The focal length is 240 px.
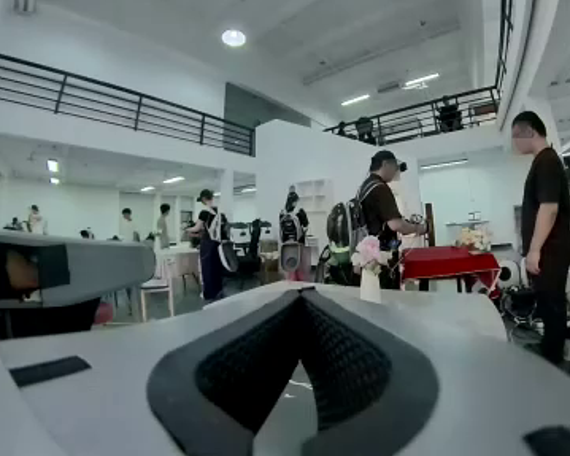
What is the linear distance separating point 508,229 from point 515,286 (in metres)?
3.596

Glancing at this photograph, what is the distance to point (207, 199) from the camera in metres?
3.305

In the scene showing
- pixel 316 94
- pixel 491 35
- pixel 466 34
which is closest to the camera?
pixel 491 35

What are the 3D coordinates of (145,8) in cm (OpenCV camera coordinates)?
(-321.1, -450.6, 343.6)

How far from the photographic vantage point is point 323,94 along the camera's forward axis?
7850 mm

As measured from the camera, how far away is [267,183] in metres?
5.588

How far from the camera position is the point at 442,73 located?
595.9 centimetres

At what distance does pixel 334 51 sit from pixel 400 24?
2049 millimetres

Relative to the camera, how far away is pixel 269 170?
5557mm

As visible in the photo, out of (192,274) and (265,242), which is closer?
(192,274)

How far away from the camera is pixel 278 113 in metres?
6.927

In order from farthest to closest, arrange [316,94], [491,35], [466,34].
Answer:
1. [316,94]
2. [466,34]
3. [491,35]

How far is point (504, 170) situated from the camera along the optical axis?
430.4 cm

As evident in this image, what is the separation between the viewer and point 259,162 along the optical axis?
228.20 inches

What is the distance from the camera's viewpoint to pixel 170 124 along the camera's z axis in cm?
446.2

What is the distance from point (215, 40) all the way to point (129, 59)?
230.5 cm

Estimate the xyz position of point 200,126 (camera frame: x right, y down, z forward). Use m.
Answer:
(-1.947, -2.220, 4.942)

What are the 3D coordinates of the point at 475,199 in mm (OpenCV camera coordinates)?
(4595, -488, 4797)

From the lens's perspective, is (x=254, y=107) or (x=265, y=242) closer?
(x=265, y=242)

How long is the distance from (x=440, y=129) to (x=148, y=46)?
22.701ft

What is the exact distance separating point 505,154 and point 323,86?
6.098 m

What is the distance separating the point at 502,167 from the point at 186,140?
7340mm
